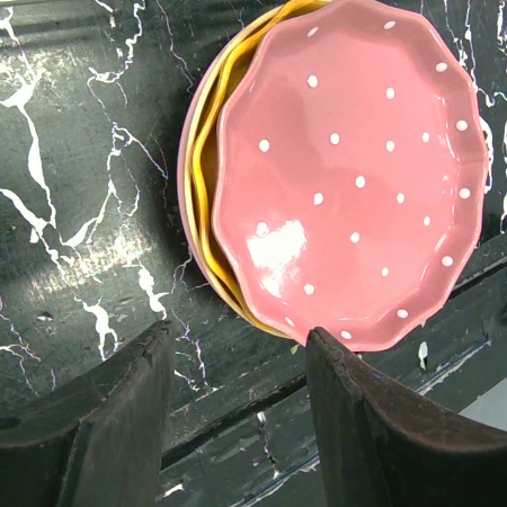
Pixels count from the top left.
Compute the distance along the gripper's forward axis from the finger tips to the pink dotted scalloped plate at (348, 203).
About 13.3 centimetres.
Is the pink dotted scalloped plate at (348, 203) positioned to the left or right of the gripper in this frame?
Right.
